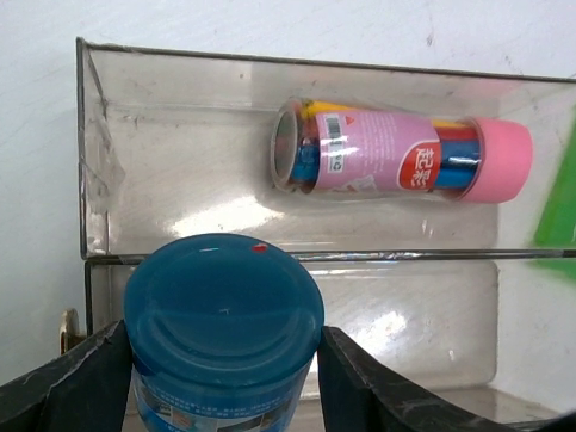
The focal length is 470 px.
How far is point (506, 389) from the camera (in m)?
0.279
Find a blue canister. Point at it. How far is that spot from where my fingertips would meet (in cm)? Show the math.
Where the fingertips would meet: pixel (225, 336), depth ≈ 14.9 cm
Blue canister: pixel (223, 309), depth ≈ 13.8 cm
Ahead = object depth - fingertip depth = 13.8 - 14.9 = -1.1 cm
Right of the fingertips ≈ 0.0 cm
Down from the fingertips ≈ -0.9 cm
Total distance = √(ahead² + right² + down²) = √((-1.1)² + 0.0² + (-0.9)²) = 1.4 cm
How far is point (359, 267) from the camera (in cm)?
25.8
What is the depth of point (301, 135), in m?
0.203
